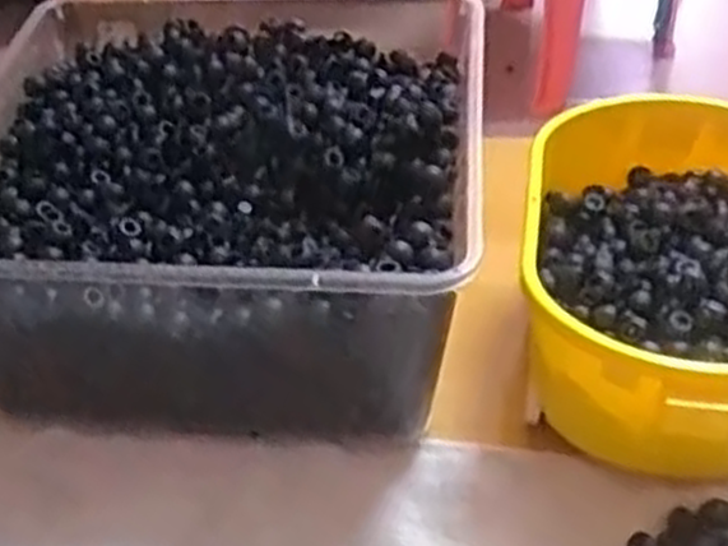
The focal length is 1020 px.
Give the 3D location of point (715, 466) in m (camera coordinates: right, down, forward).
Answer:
(0.171, 0.095, 0.508)

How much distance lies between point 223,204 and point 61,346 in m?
0.123

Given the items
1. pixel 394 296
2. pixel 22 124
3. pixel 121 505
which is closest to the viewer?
pixel 394 296

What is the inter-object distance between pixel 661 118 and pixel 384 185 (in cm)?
18.7

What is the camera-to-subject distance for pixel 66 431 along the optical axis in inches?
22.82

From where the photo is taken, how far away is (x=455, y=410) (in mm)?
743

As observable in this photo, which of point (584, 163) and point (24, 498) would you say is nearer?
point (24, 498)

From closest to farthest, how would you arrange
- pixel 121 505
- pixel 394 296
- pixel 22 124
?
pixel 394 296 → pixel 121 505 → pixel 22 124

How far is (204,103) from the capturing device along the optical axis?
0.648 meters

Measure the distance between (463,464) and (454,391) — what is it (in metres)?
0.183

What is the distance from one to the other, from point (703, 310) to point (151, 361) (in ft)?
0.946

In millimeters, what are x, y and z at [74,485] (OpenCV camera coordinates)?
(-168, 123, 572)

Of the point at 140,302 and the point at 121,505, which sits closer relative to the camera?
the point at 140,302

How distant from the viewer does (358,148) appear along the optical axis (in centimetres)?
59.9

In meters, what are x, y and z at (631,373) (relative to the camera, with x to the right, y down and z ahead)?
(0.124, 0.047, 0.483)

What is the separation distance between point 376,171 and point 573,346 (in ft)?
0.531

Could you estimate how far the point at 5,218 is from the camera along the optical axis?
0.557 meters

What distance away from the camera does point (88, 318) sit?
1.703ft

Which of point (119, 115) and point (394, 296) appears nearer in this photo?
point (394, 296)

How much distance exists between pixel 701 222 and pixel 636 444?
0.487ft

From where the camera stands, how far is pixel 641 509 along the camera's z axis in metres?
0.527

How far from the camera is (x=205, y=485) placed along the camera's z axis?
1.842 feet

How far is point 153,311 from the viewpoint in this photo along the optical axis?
51.6 cm
